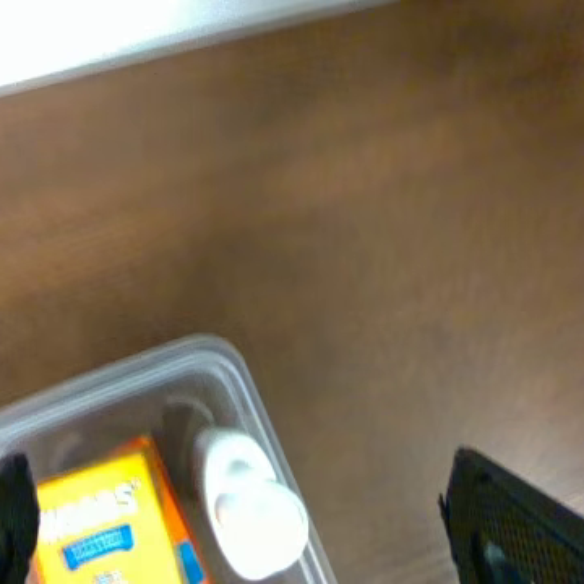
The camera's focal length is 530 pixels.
Operator: Would the part of the container seen at x=171, y=399 be in the half of this photo touching the neighbouring image if the neighbour went on the left?
Robot: Yes
Operator: Where would you grab the small teal-labelled box seen at x=109, y=542, its right or left side, to pull it in toward the middle of the image?
Robot: Right
Operator: Is the small teal-labelled box seen at x=109, y=542's pixel x-coordinate less than half the image width?
Robot: Yes
